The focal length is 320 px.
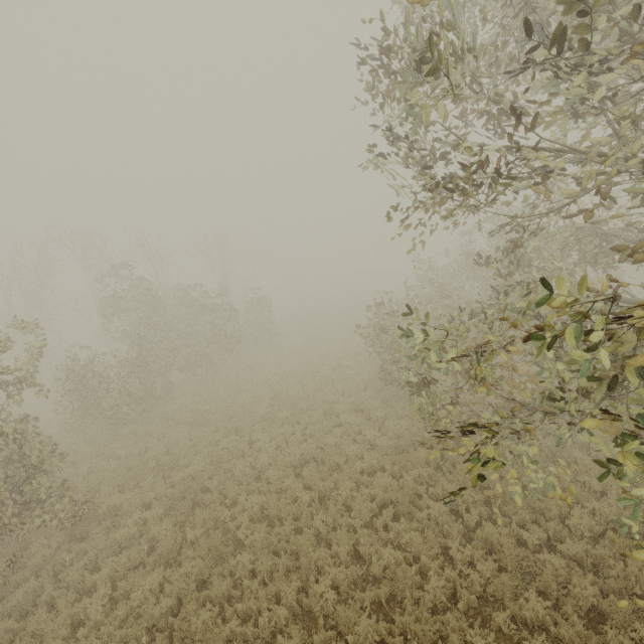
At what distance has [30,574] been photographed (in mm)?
8500

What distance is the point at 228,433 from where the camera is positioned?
46.8 feet

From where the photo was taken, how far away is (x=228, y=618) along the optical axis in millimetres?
6820

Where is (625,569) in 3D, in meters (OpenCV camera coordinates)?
(5.88, 4.79, 6.24)

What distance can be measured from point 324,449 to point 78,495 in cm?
865

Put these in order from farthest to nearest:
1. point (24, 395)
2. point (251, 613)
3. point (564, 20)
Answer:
1. point (24, 395)
2. point (251, 613)
3. point (564, 20)

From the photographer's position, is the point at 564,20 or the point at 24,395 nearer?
the point at 564,20

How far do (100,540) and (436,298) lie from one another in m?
16.5

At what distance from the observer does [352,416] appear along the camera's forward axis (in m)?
13.5

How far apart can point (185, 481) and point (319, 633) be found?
639 centimetres

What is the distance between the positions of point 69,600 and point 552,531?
11.4m

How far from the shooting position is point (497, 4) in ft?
15.3

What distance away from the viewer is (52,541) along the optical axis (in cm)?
927

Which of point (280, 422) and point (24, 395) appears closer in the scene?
point (280, 422)

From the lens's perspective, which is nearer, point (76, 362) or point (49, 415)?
point (76, 362)

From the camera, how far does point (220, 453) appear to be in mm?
12391

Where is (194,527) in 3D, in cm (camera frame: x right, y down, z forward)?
(-376, 608, 951)

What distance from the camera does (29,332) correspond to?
9.38 m

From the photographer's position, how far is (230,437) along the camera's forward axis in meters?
13.0

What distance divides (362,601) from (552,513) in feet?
16.6

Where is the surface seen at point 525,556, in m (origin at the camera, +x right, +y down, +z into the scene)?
(4.59, 5.29, 7.25)

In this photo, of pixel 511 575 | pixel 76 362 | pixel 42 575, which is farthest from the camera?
pixel 76 362

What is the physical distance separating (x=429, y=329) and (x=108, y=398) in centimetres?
1636
